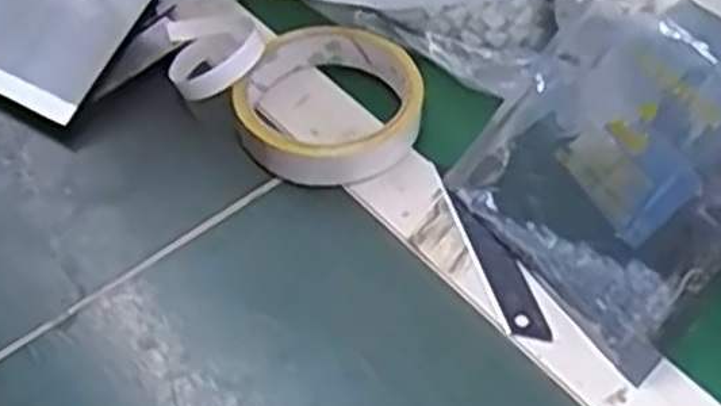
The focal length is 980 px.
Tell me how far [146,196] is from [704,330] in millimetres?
251

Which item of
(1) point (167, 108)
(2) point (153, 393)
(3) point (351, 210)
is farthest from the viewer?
(1) point (167, 108)

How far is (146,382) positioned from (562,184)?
0.192 meters

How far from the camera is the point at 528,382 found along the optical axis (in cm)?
40.1

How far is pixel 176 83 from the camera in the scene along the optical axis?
49.0 centimetres

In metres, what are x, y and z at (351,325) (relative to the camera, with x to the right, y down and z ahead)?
(-0.004, 0.050, 0.414)

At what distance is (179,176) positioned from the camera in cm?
47.1

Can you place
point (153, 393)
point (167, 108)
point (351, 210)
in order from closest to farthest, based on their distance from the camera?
point (153, 393) < point (351, 210) < point (167, 108)

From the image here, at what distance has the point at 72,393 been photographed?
0.397 meters

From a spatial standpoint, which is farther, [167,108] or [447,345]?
[167,108]

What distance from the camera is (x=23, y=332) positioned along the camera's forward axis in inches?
16.25

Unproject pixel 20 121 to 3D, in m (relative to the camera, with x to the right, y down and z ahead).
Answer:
(-0.170, -0.041, 0.483)

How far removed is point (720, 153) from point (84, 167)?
289mm

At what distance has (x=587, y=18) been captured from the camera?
1.417 feet

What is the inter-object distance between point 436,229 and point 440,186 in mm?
26

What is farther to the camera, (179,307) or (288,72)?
(288,72)

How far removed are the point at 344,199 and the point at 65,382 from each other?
146 mm

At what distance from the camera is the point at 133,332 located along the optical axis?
41.4cm

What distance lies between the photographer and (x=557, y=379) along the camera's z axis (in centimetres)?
40.2

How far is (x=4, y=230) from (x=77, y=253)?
0.117 feet

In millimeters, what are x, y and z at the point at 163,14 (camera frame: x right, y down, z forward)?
(-106, -101, 515)

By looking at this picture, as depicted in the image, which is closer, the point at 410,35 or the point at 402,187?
the point at 402,187

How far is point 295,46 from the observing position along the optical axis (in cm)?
50.3
